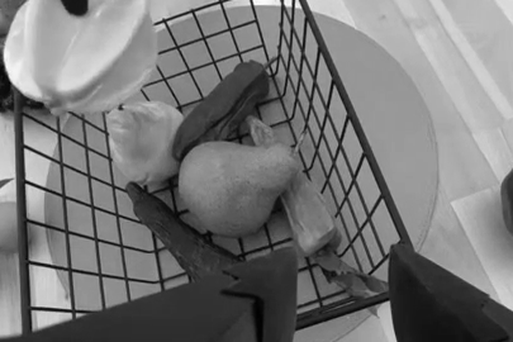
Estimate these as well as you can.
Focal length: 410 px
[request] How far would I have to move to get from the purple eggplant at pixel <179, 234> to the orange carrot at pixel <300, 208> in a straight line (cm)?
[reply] 10.5
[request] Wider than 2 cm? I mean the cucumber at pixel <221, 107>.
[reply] Yes
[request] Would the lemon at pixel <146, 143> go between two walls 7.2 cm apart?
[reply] Yes
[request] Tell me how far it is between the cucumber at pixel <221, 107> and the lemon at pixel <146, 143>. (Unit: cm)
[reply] 7.3
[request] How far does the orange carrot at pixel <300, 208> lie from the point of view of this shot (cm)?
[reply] 32.2
